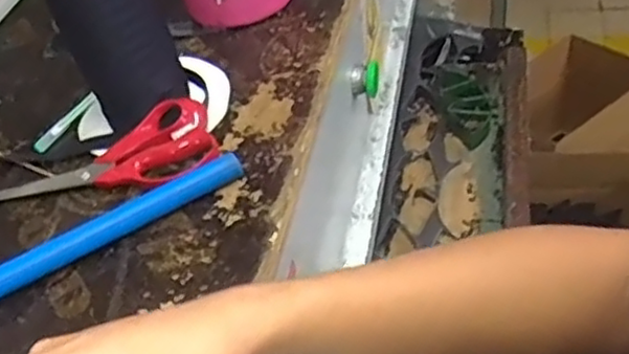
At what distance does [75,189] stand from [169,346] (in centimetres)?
28.8

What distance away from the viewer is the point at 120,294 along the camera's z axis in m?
0.48

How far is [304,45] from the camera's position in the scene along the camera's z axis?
2.179 ft

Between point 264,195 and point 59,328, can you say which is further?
point 264,195

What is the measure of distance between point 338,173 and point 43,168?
0.35 meters

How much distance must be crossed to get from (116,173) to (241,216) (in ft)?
0.37

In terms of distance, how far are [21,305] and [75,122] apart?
0.663ft

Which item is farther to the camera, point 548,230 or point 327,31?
point 327,31

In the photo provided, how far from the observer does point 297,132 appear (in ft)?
1.87

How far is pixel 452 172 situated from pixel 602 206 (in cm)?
108.0

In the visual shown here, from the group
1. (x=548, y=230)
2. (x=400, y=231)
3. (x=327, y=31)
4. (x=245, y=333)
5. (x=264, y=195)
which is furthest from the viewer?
(x=400, y=231)

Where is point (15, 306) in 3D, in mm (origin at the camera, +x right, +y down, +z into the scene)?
(-207, 90, 490)

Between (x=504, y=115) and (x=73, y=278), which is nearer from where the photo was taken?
(x=73, y=278)

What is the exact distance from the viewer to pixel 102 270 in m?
0.50

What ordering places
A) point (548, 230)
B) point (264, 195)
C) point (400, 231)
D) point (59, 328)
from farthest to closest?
1. point (400, 231)
2. point (264, 195)
3. point (59, 328)
4. point (548, 230)

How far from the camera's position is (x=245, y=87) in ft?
2.08

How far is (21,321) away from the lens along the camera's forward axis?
0.48 meters

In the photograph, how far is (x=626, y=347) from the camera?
1.327 feet

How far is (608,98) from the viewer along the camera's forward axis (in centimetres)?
234.4

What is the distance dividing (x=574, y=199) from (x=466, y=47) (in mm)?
930

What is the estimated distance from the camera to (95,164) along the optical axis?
22.70 inches

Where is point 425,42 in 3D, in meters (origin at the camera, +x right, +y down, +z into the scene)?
(0.182, -0.221, 1.192)

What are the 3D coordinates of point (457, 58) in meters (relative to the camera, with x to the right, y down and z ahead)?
(0.235, -0.195, 1.194)
